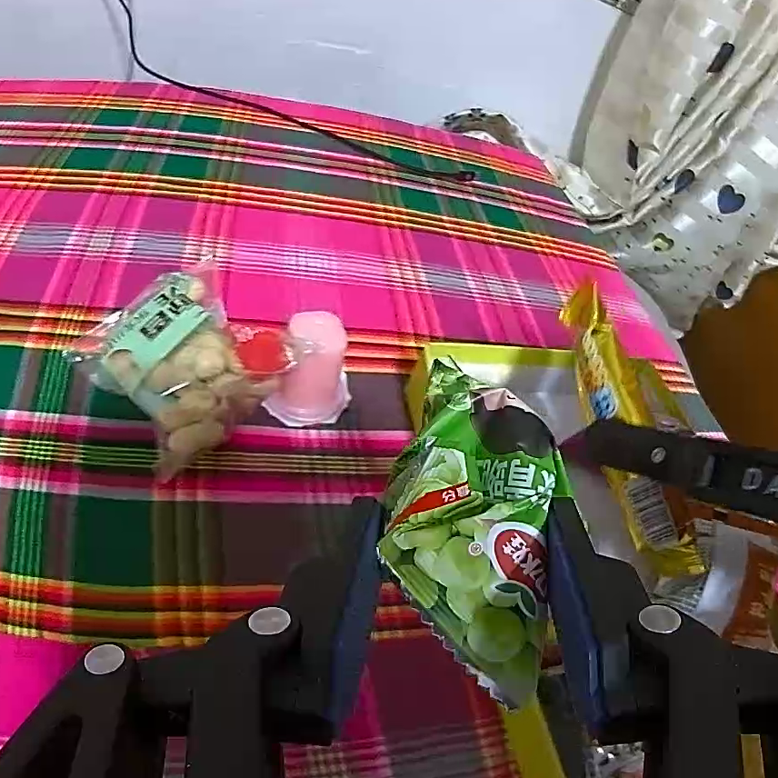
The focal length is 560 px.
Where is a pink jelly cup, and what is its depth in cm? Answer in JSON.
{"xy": [312, 367], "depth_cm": 23.4}
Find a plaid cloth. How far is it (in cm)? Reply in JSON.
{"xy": [7, 308], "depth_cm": 21.7}
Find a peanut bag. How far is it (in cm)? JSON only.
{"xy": [180, 363], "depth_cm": 19.4}
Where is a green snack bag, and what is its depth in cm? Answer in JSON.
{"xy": [480, 535], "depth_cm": 11.1}
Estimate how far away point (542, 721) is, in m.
0.160
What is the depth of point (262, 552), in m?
0.200
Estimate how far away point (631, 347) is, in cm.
39.7
